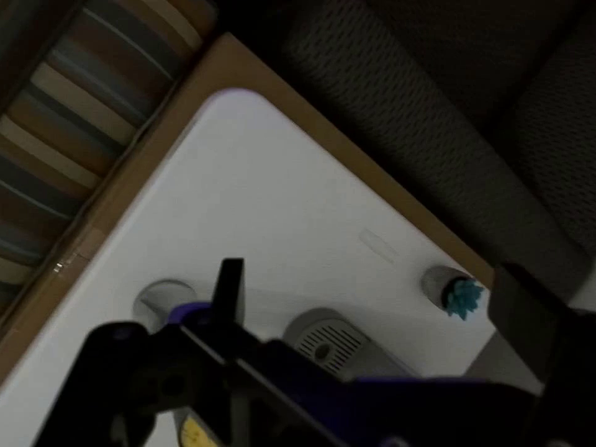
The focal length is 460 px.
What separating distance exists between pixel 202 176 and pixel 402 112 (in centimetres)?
32.3

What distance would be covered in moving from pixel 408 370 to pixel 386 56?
467mm

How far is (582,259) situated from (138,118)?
0.872 meters

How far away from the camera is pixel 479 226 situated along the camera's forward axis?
796 millimetres

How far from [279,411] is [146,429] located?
47mm

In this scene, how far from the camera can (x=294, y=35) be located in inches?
23.44

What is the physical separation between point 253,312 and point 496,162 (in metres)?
0.482

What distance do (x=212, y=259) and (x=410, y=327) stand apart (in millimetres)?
334

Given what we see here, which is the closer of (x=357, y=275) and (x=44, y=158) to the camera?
(x=44, y=158)

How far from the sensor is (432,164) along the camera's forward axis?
0.718 meters

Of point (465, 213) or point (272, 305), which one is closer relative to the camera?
point (272, 305)

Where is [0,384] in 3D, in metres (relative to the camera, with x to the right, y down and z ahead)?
(-0.334, 0.181, 0.503)

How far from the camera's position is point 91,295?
0.508 meters

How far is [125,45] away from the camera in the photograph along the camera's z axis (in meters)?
0.504

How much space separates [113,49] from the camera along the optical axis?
501 millimetres

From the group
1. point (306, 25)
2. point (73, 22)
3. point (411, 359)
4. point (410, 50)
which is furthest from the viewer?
point (410, 50)

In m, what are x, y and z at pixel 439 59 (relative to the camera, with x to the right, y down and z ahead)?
(0.268, -0.311, 0.875)

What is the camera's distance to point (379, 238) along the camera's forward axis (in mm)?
637

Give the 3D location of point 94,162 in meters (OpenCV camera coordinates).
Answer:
(-0.239, -0.072, 0.530)

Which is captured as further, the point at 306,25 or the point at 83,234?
the point at 306,25

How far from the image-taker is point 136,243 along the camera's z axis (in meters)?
0.511

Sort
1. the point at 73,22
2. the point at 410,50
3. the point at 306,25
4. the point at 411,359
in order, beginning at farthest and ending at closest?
the point at 410,50
the point at 411,359
the point at 306,25
the point at 73,22

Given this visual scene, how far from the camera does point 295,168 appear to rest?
22.15 inches
